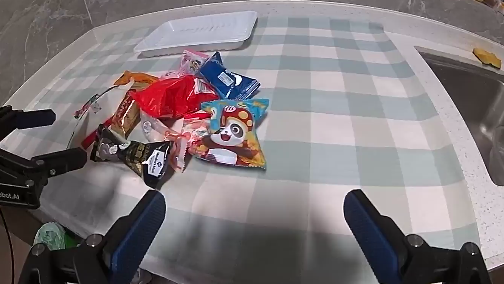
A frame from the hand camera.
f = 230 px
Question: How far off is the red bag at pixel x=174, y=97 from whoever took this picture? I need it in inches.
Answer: 11.6 inches

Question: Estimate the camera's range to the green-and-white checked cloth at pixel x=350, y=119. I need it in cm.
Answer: 28.2 centimeters

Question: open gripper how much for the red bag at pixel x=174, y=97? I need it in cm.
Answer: 5.3 centimeters

